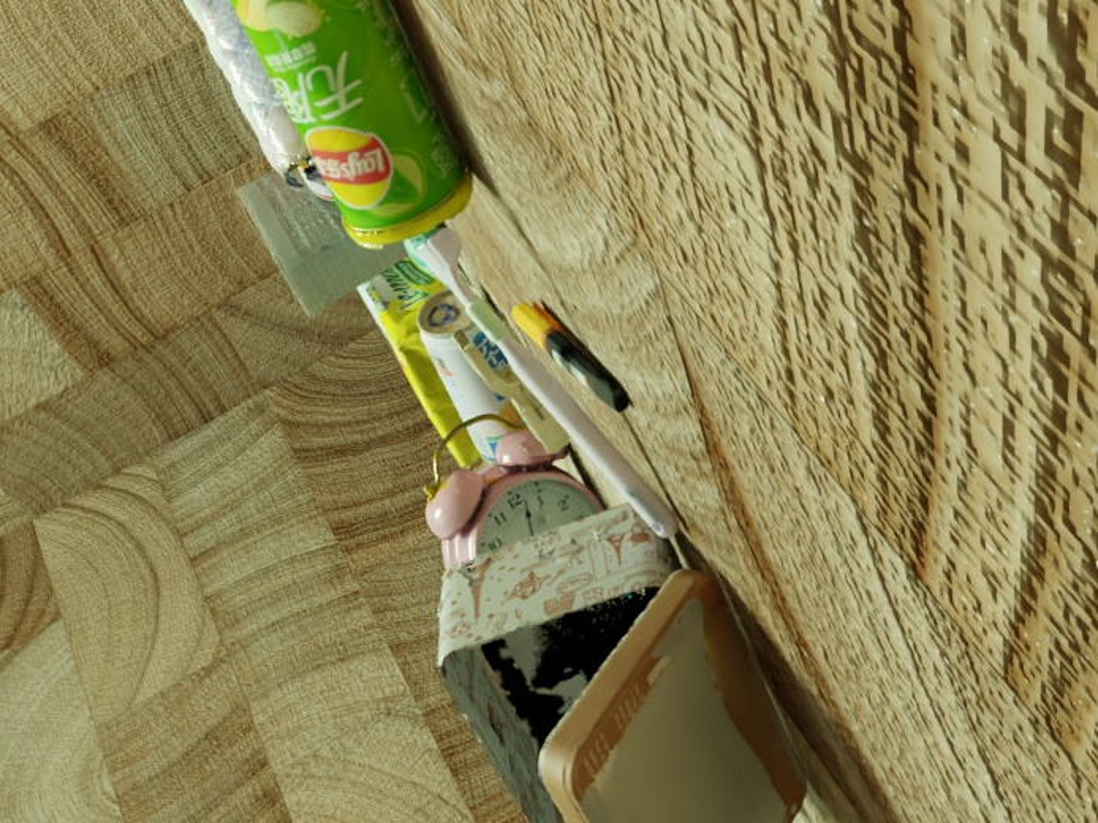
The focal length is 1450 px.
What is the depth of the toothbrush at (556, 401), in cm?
71.4
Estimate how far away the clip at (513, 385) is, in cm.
93.9
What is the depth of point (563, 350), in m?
0.713
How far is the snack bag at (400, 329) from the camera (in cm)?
125.6
